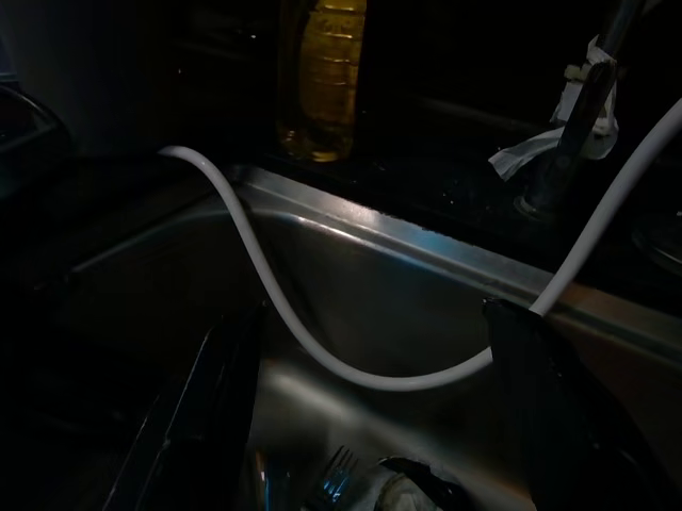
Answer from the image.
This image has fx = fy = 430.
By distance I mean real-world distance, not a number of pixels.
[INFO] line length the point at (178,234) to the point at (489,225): 24.0 centimeters.
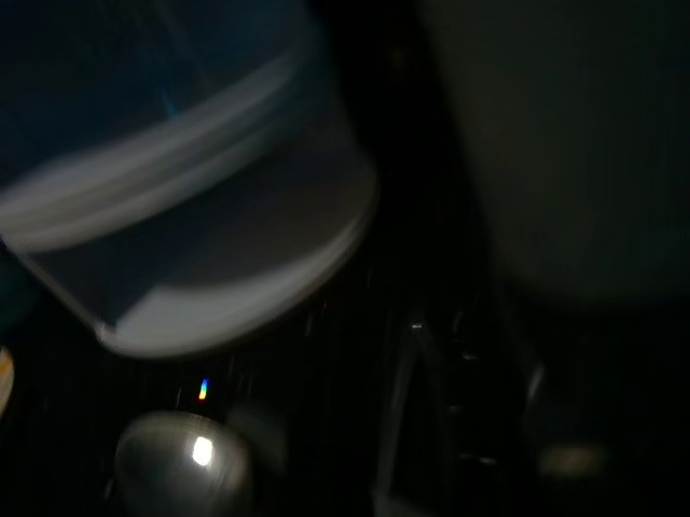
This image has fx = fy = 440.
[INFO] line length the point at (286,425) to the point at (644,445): 10.7 centimeters.
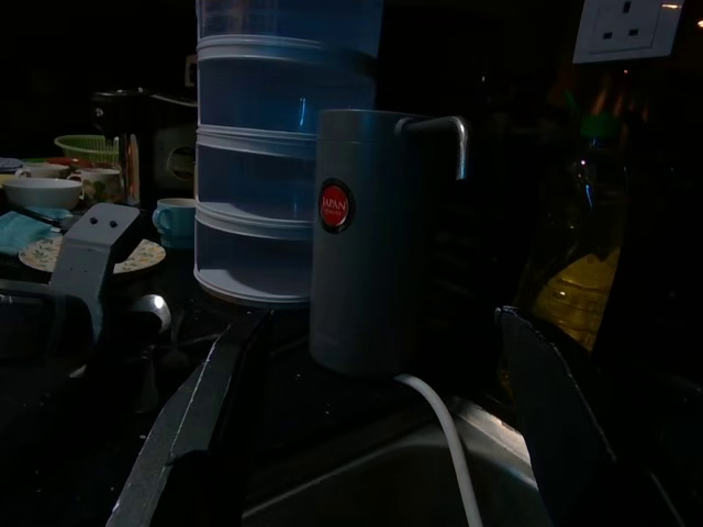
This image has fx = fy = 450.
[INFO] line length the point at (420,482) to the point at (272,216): 31.9 centimeters.
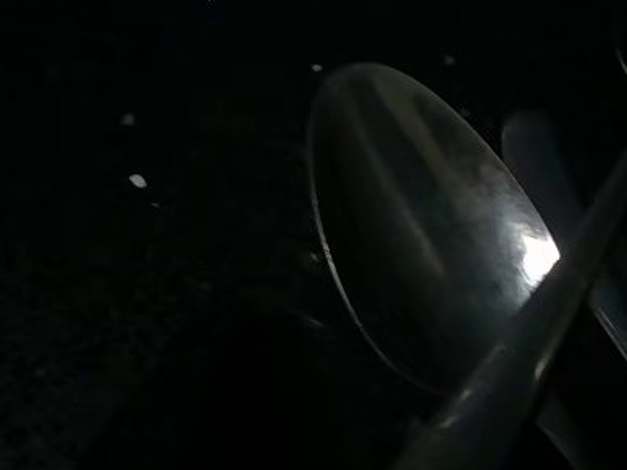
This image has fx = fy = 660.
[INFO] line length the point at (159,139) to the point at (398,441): 7.4 centimeters.
